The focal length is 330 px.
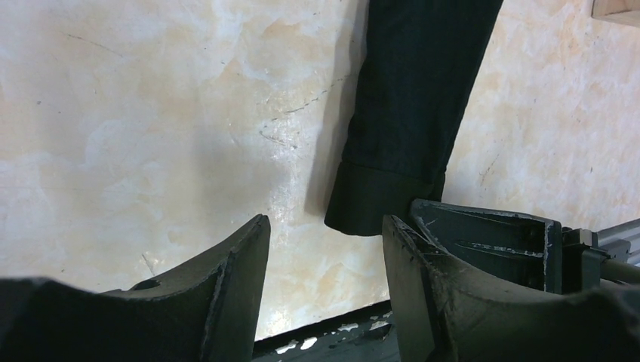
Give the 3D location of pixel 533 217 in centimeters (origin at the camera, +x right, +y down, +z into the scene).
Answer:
(12.4, 2.2, 19.3)

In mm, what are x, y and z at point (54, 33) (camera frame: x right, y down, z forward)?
(-104, -57, 124)

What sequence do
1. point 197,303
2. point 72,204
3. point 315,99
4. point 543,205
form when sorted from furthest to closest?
point 543,205, point 315,99, point 72,204, point 197,303

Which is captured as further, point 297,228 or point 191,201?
point 297,228

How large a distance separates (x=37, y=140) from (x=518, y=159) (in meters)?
0.336

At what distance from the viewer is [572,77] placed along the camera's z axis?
1.030ft

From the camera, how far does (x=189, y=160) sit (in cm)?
15.8

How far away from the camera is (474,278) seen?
0.079m

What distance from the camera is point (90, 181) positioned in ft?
0.457

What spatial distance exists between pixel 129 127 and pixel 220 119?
0.039m

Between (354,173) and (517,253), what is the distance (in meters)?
0.109

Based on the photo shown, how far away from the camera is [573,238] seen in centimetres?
18.2

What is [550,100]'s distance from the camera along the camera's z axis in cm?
30.3

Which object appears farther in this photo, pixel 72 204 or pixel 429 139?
pixel 429 139

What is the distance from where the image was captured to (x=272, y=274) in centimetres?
19.4

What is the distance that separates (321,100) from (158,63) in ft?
0.274

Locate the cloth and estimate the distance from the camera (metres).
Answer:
(412,98), 0.200 metres

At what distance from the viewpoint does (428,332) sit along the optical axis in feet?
0.268
